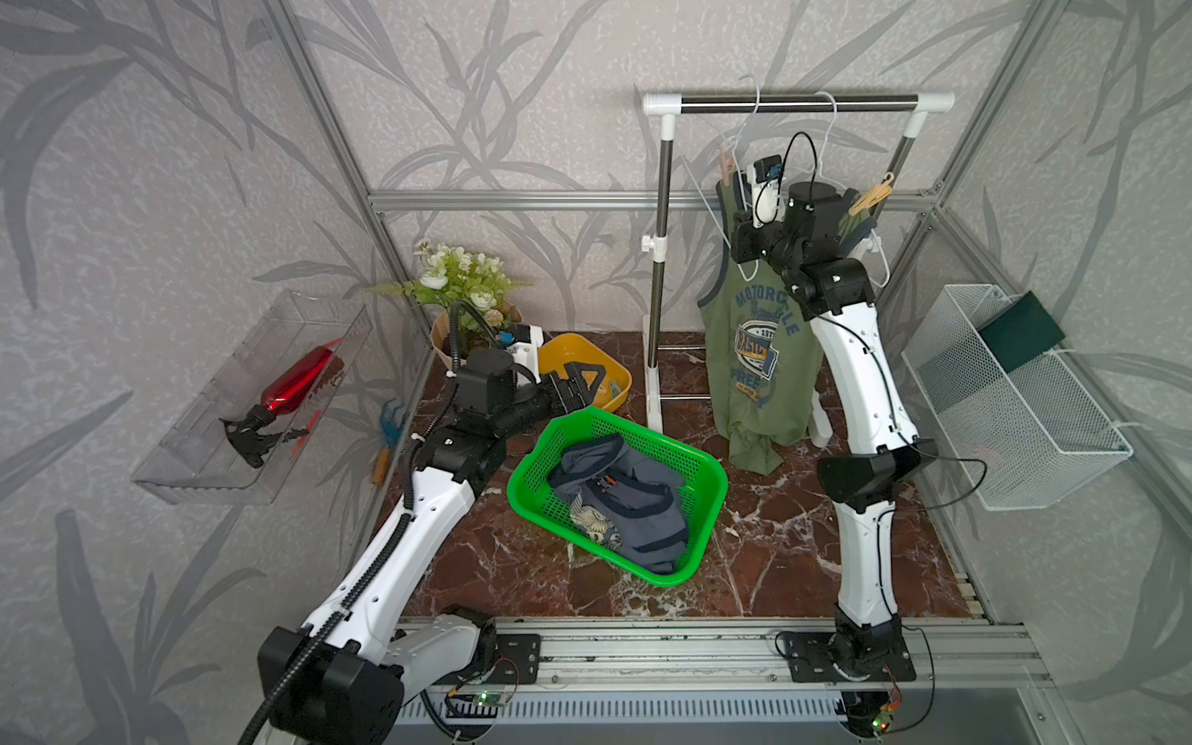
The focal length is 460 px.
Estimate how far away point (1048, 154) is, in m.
0.737
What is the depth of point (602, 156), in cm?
91.4
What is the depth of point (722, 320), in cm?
100.9
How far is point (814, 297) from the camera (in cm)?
56.7
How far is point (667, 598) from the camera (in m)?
0.815
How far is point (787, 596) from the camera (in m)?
0.819
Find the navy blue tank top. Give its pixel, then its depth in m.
(632, 503), 0.814 m
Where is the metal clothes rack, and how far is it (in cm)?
(916, 105), 64.4 cm
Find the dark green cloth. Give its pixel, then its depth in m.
(1015, 339), 0.709 m
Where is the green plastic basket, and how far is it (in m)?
(703, 477), 0.885 m
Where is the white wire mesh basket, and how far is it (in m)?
(1055, 444), 0.591 m
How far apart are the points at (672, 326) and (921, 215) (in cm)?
61.0
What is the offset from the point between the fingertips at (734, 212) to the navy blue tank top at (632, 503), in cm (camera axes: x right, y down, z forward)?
-17.0, 50.3, 4.7
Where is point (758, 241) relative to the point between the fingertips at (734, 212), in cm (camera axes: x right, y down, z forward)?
1.3, 7.7, -9.7
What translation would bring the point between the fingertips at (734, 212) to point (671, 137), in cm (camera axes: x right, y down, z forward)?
-11.5, -8.0, -8.7
